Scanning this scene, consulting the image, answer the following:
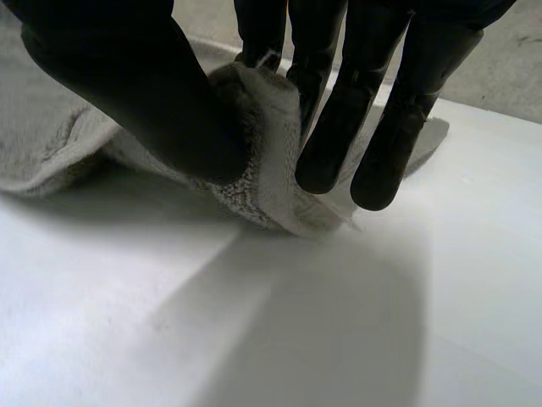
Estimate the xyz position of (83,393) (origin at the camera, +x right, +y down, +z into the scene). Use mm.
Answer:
(-57, 59, 102)

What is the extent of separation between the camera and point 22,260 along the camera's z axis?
5.40 inches

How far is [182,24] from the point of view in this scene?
744 millimetres

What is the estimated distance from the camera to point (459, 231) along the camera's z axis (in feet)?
0.68

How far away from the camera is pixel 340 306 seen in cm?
14.4

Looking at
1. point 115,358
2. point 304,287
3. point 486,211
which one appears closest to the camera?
point 115,358

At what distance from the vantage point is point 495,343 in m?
0.14

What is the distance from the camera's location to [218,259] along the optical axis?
0.15 metres

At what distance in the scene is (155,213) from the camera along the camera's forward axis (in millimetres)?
174

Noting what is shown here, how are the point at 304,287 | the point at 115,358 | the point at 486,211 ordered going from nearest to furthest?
the point at 115,358 < the point at 304,287 < the point at 486,211

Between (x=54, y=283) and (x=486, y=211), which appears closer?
(x=54, y=283)

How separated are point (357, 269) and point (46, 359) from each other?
13.0 cm

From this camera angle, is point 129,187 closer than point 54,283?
No

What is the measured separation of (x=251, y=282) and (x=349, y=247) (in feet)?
0.19

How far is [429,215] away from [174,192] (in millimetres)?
162

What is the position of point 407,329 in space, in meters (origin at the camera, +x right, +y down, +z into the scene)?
(0.059, 0.054, 0.139)

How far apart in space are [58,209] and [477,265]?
0.728 feet

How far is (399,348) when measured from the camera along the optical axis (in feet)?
0.43

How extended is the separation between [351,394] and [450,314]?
0.218ft

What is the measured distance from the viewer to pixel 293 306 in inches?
5.50

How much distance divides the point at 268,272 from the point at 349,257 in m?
0.04

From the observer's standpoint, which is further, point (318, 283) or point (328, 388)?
point (318, 283)

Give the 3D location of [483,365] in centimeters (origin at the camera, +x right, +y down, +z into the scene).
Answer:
(8.6, 6.5, 13.1)
